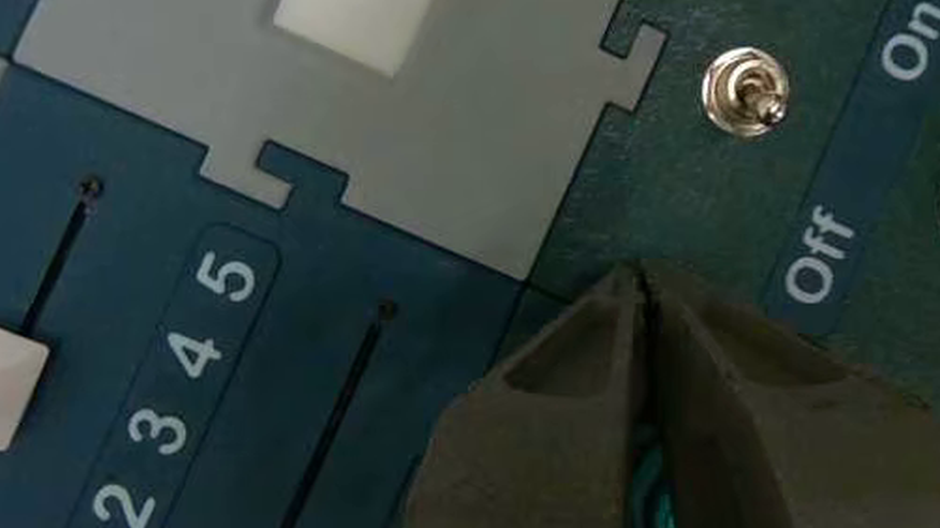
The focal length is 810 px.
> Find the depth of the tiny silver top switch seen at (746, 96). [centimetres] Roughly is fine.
15
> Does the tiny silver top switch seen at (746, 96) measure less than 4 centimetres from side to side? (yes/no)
Yes
